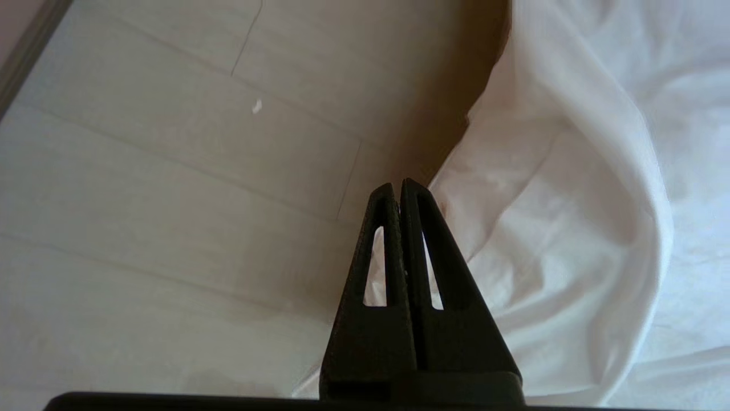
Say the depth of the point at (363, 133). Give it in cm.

about 80.7 cm

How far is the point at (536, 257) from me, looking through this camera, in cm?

about 34.3 cm

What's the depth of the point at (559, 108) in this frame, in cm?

about 34.6 cm

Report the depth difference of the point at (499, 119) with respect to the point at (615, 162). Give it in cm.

about 12.2 cm

